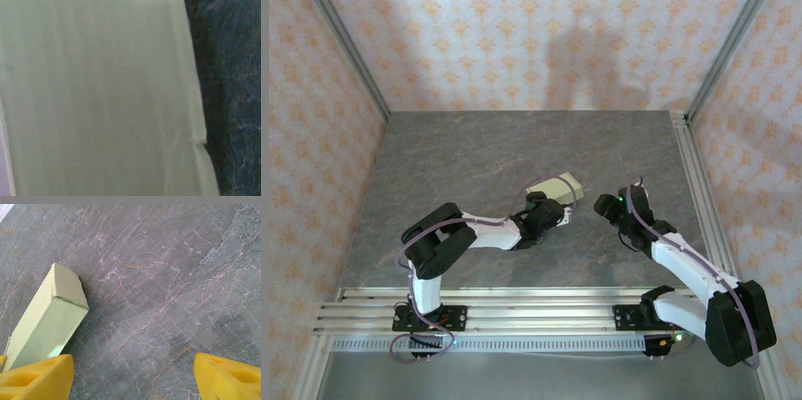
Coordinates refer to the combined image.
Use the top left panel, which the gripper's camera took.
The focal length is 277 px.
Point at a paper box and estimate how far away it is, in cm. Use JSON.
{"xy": [98, 131], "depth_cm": 6.0}
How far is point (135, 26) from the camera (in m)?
0.062
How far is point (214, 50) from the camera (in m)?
0.098
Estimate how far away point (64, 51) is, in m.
0.060
